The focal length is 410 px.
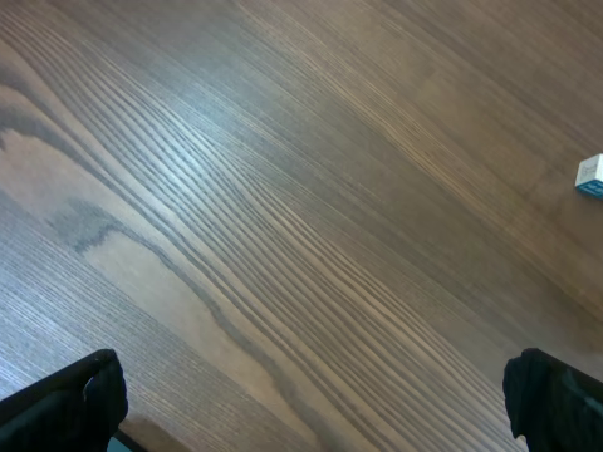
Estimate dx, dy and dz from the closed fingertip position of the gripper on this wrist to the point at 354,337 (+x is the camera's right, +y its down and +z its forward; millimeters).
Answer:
(46, 68, 278)

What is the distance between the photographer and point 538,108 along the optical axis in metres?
0.440

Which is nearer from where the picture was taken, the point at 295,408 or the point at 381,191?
the point at 295,408

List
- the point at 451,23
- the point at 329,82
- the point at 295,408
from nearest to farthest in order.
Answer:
the point at 295,408
the point at 329,82
the point at 451,23

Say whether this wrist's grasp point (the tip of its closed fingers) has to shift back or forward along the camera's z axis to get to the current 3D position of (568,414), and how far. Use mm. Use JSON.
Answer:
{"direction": "back", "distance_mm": 23}

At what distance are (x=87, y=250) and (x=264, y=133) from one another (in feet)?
0.624

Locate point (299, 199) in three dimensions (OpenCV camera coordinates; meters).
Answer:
(-0.001, -0.026, 0.391)

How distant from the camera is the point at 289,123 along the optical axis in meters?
0.403

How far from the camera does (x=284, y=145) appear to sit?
399mm

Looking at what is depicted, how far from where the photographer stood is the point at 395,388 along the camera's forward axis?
369 millimetres

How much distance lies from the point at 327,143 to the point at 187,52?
16.4 cm

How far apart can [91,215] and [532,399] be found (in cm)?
37.0

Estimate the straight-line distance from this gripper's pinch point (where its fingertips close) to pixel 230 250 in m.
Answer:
0.288

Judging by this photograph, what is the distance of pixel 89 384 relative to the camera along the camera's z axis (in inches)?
3.33

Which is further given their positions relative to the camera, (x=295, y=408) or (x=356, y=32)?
(x=356, y=32)

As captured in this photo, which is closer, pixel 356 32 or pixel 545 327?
pixel 545 327

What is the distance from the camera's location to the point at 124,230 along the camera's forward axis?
36.8 cm

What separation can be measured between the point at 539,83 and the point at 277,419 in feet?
1.476

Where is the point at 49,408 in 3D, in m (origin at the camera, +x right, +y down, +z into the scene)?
(-0.044, 0.032, 0.073)

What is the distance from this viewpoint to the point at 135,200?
1.227ft

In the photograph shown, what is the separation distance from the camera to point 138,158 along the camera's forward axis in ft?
1.250

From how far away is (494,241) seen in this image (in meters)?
0.405

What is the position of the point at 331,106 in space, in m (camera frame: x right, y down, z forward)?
(0.030, -0.121, 0.412)

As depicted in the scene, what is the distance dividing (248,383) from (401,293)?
16.2cm

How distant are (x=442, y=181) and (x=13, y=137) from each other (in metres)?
0.404

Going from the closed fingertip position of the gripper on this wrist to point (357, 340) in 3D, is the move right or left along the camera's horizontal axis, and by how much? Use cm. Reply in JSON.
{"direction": "right", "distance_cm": 4.8}

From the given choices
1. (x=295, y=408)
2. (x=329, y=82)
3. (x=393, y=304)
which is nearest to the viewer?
(x=295, y=408)
